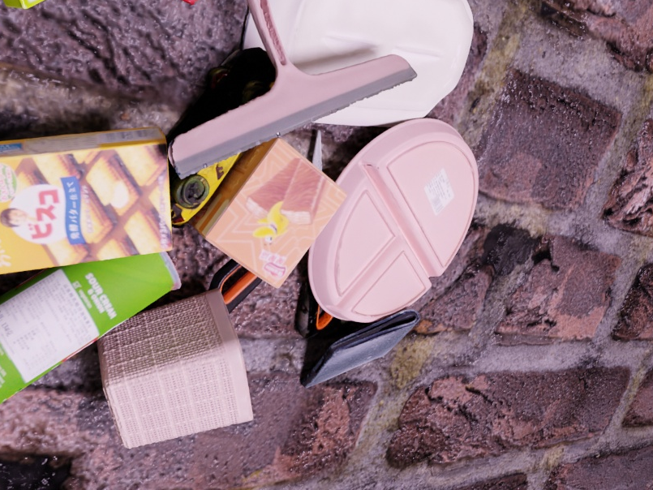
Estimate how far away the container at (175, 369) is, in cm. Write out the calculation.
Opposite edges: (102, 385), (241, 352)
Real size: about 12.0 cm
Apparent size = sqrt((241 - 102)^2 + (385 - 352)^2) = 143 px
Focal length: about 740 px
Distance from the camera = focal length * real size / apparent size = 740 * 12.0 / 143 = 62.1 cm
